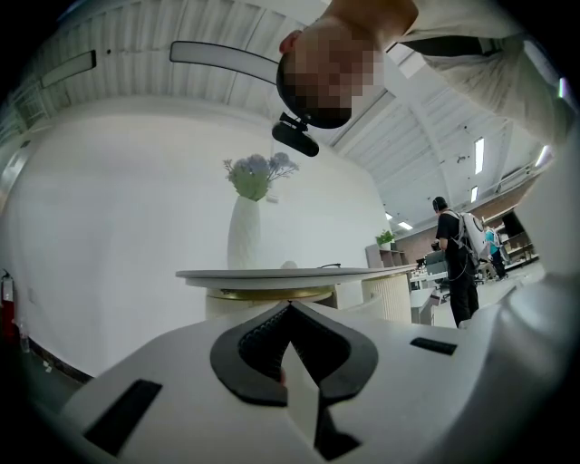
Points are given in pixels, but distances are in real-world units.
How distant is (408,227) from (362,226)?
4.652 m

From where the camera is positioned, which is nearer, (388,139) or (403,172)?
(388,139)

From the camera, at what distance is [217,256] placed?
2.225ft

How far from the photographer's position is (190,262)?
0.600m

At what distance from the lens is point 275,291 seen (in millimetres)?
239

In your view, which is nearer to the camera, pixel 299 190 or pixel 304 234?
pixel 304 234

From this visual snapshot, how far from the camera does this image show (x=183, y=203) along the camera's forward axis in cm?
66.1

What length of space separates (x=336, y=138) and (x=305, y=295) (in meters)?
2.260

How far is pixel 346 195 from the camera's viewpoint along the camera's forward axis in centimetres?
147.4

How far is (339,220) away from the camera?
1.255 m

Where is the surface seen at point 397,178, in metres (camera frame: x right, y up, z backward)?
(2.333, 1.200, -2.435)

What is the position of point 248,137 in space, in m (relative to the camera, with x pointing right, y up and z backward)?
(-0.375, 0.854, -1.048)

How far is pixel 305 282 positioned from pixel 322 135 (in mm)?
2197

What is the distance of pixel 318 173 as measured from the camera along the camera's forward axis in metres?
1.345

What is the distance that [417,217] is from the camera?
13.369 feet

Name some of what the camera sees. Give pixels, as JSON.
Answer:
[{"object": "backpack", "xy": [474, 235]}]

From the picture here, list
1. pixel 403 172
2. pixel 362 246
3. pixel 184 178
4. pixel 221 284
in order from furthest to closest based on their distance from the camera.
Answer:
1. pixel 403 172
2. pixel 362 246
3. pixel 184 178
4. pixel 221 284

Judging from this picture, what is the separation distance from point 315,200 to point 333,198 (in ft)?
0.871
